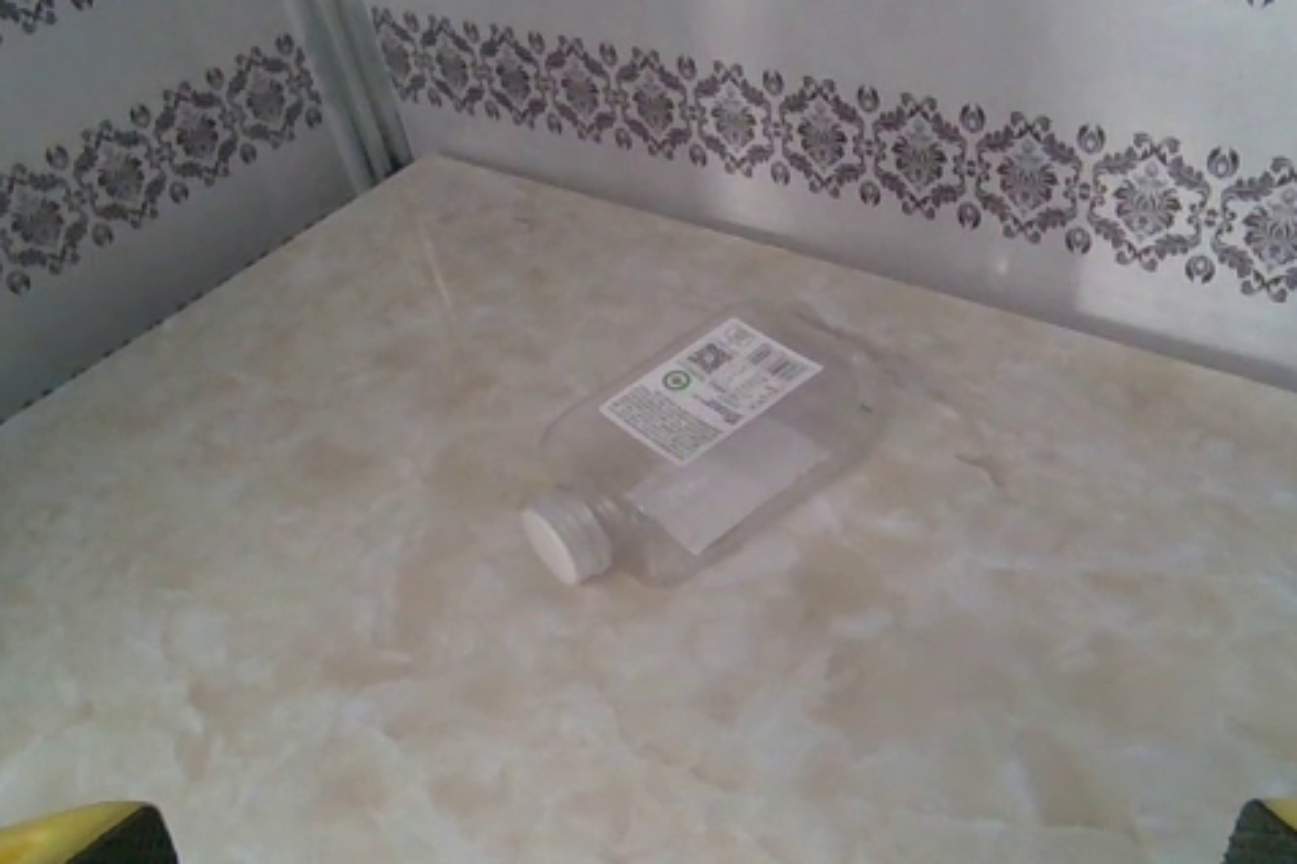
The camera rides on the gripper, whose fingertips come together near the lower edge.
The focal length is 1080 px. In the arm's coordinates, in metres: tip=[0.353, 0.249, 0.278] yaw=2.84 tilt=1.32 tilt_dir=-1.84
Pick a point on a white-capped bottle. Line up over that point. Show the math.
White-capped bottle: at (688, 440)
Where the gripper would land: below the image
Error right in the image ≈ -0.031 m
Error up in the image ≈ 0.302 m
Image right, in the arm's axes = (cos(yaw), sin(yaw)) = (cos(2.84), sin(2.84)) = (-0.955, 0.297)
Image up, in the arm's axes = (-sin(yaw), cos(yaw)) = (-0.297, -0.955)
Move = error right * image right + error up * image up = -0.031 * (-0.955, 0.297) + 0.302 * (-0.297, -0.955) = (-0.060, -0.298) m
New position = tip + move = (0.353, 0.249) + (-0.060, -0.298) = (0.293, -0.049) m
Distance to move = sqrt((-0.060)^2 + (-0.298)^2) = 0.304 m
Lined up before moving (within 0.02 m)? 0.304 >= 0.02, so no
